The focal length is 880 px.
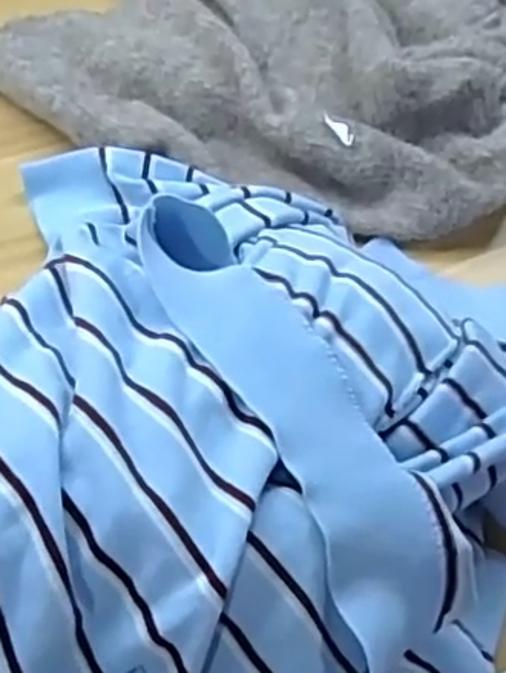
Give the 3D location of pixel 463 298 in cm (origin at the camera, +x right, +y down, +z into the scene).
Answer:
(15.4, -2.8, 64.5)

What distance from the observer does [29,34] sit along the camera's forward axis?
2.474 feet

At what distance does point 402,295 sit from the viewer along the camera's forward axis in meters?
0.502

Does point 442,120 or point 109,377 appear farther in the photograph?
point 442,120

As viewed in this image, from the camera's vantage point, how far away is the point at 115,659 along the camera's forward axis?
14.90 inches

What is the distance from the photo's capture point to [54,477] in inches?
14.54

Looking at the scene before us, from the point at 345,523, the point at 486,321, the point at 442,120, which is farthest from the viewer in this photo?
the point at 442,120

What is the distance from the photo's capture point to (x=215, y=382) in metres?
0.419

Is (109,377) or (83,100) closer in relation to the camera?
(109,377)

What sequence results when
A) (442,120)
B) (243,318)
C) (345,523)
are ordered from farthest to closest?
1. (442,120)
2. (243,318)
3. (345,523)

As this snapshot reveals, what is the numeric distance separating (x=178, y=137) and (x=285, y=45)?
0.480ft

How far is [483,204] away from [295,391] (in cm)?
32.3

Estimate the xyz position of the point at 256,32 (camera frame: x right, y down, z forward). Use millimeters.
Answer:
(3, -255, 737)

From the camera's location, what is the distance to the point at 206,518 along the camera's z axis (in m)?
0.377

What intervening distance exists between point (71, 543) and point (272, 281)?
18.2 cm

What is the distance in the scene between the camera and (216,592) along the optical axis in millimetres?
371

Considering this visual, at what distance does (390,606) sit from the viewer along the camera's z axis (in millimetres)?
411

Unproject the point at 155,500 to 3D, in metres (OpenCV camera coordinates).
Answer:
(-0.042, 0.070, 0.375)

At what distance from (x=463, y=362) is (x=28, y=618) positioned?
27.1cm

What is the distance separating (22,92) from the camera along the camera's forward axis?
0.720 meters

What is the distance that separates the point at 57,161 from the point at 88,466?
1.185 feet

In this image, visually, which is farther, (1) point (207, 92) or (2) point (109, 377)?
(1) point (207, 92)

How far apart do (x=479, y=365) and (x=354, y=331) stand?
0.083m
